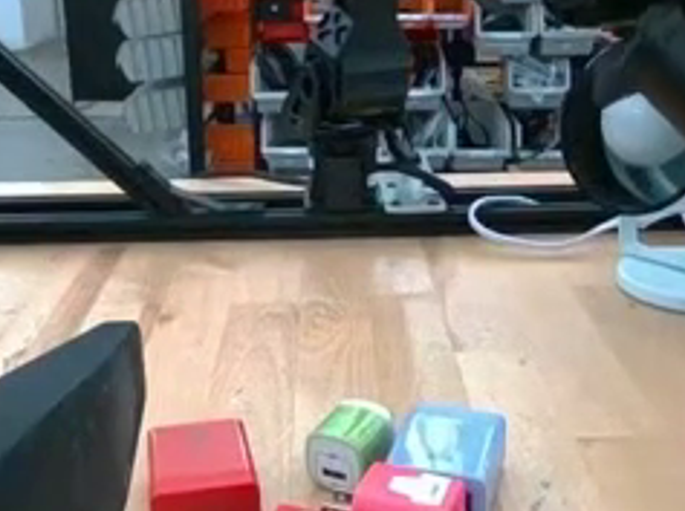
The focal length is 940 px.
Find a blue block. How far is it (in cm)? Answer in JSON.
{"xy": [449, 440], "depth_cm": 40.7}
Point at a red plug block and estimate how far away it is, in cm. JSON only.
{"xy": [203, 480], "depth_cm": 38.1}
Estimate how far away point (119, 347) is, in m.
0.097
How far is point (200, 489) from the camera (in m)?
0.377
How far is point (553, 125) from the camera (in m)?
2.263
